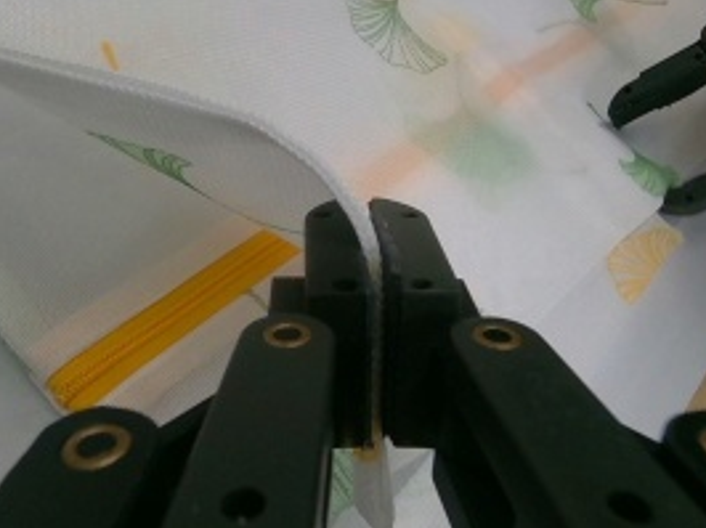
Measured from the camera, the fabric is 164 millimetres away.
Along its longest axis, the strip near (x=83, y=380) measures 75 millimetres.
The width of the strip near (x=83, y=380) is 11 millimetres.
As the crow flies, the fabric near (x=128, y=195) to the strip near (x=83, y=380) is 54 millimetres.
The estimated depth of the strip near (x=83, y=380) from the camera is 138 millimetres.
